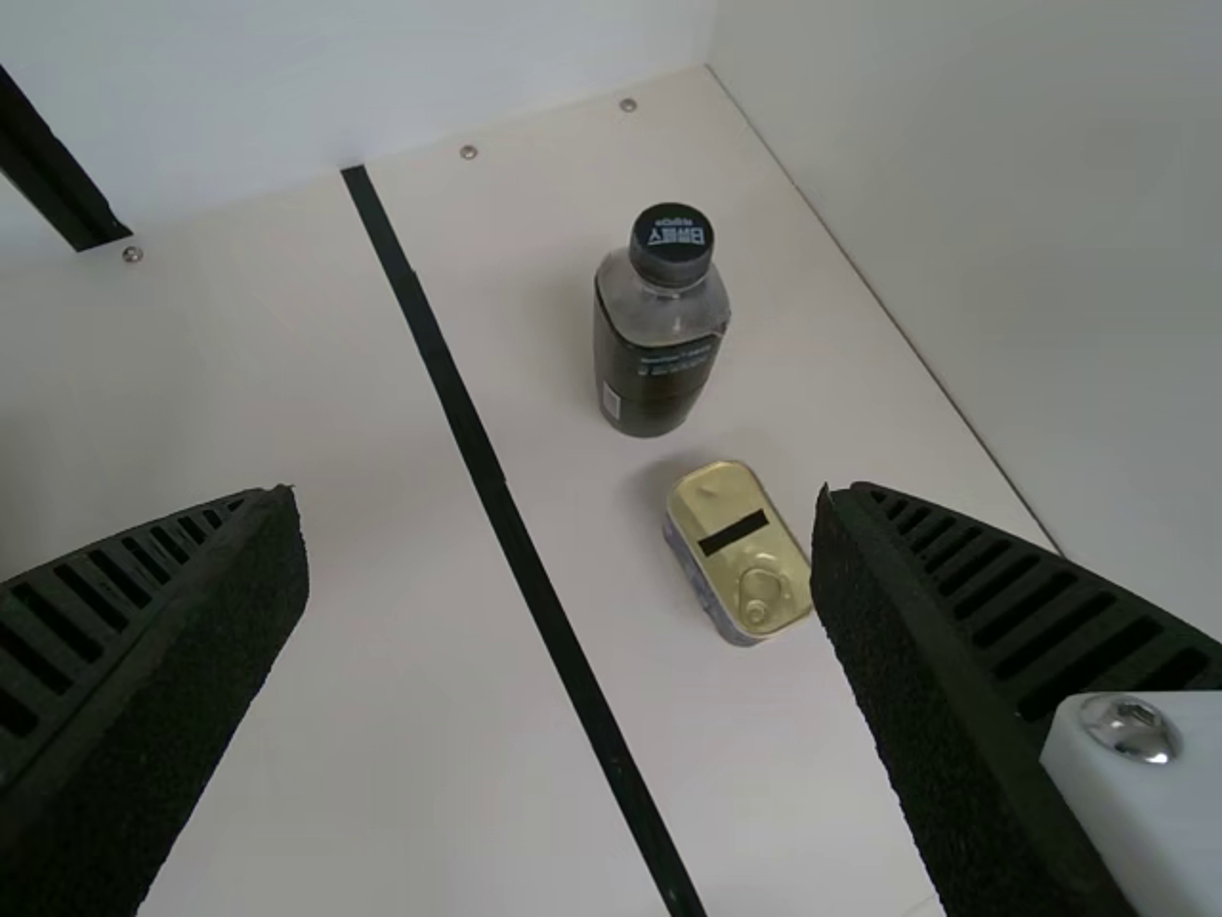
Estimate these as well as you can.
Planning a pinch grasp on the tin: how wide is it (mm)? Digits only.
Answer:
62
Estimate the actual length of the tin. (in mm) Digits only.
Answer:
100
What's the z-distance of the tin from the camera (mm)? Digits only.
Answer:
429
